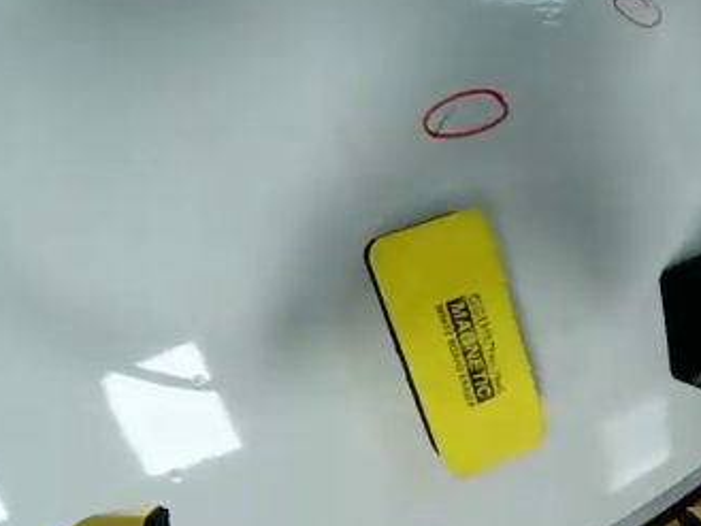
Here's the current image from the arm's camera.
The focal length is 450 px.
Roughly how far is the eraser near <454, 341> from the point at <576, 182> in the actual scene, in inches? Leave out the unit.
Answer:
4.2
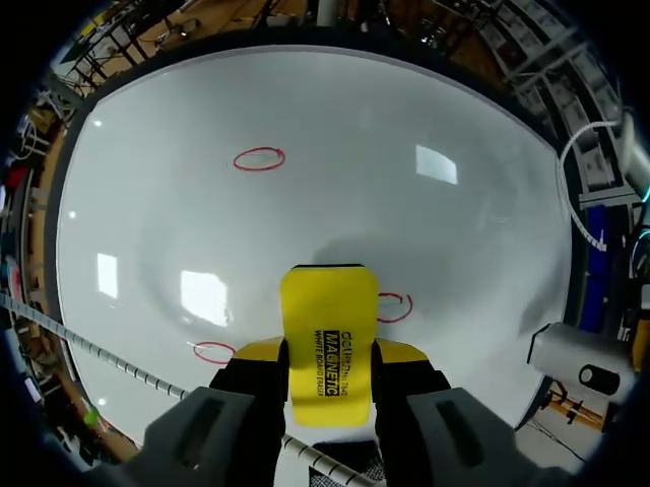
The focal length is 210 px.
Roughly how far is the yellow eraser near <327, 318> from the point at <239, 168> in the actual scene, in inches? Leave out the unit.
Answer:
5.1
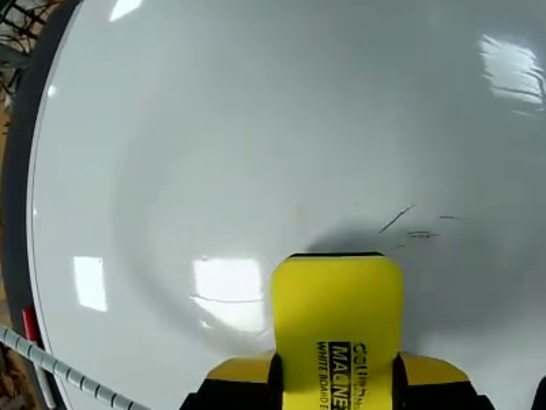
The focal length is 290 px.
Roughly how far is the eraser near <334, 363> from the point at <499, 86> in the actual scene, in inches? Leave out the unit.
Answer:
6.6
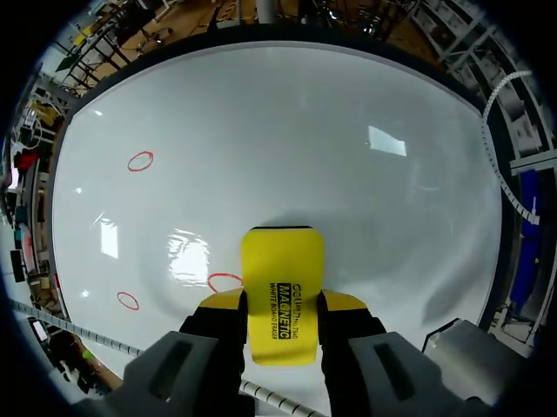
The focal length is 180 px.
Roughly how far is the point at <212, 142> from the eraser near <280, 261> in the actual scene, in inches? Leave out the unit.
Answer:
4.5
